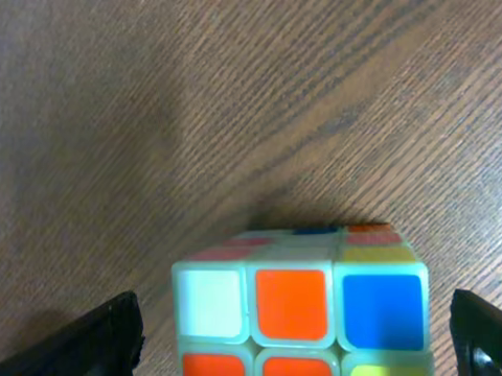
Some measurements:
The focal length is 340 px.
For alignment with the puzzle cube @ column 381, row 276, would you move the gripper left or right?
Easy: right.
